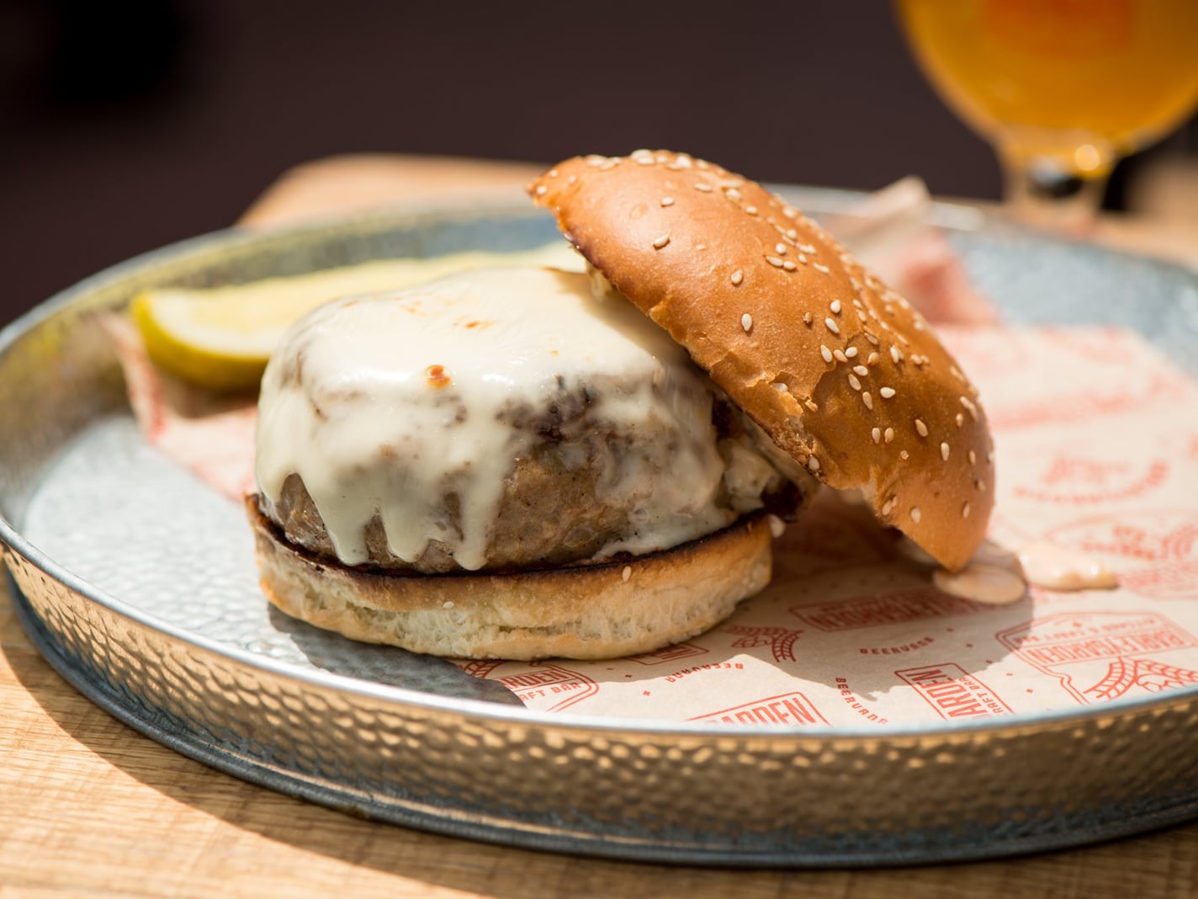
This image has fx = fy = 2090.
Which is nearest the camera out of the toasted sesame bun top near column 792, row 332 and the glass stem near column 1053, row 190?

The toasted sesame bun top

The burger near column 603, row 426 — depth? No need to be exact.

~38 centimeters

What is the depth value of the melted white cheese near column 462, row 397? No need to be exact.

~38 centimeters

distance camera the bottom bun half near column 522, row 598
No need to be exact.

~39 centimeters

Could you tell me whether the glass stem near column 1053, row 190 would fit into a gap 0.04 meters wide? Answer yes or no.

Yes

